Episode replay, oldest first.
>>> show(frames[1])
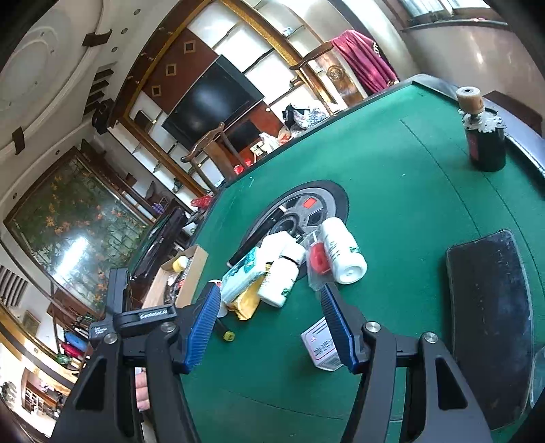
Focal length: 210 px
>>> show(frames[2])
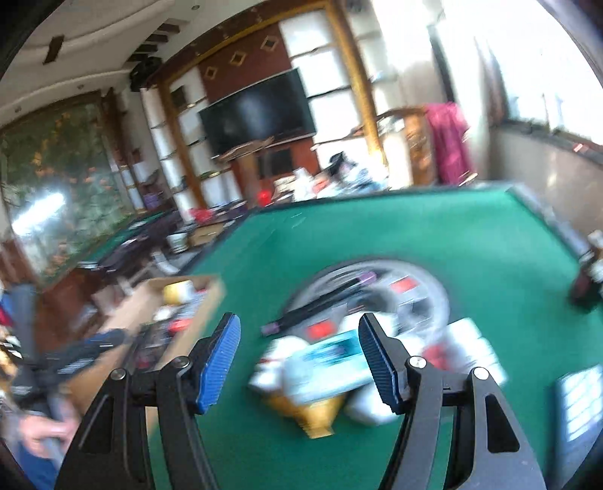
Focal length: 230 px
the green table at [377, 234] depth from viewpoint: 43 centimeters
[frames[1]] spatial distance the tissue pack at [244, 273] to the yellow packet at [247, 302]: 4 centimeters
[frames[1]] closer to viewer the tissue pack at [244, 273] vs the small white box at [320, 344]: the small white box
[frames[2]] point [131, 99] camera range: 217 centimeters
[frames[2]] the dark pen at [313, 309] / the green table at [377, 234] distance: 22 centimeters
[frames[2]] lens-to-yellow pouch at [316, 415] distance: 15 centimeters
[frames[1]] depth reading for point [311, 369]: 16 centimeters
